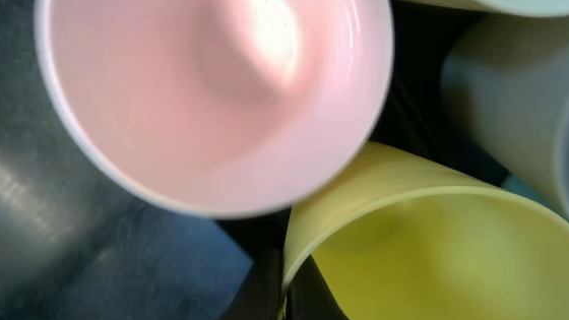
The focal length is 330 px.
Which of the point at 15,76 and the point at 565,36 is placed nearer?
the point at 565,36

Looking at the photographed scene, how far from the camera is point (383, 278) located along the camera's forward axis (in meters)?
0.14

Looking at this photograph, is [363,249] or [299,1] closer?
[299,1]

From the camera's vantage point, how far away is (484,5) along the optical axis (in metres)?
0.08

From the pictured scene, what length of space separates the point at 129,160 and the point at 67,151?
114mm

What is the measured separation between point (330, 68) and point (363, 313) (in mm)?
98

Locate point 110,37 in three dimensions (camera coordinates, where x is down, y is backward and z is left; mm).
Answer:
(-30, -79, 43)

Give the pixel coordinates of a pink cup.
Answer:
(211,84)

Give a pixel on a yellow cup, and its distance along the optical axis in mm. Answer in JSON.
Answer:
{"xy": [436, 267], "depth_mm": 134}

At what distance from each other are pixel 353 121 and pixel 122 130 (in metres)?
0.06

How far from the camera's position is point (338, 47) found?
0.08 metres

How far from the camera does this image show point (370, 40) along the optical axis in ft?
0.25

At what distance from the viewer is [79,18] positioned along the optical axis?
2.78 inches

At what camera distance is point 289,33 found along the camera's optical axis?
131 millimetres

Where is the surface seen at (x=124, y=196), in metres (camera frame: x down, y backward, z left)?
(0.020, -0.175, 0.088)

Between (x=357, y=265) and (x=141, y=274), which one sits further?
(x=141, y=274)

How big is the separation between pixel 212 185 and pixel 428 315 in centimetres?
9.8

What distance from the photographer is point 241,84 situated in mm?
133

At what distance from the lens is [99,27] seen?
0.248ft
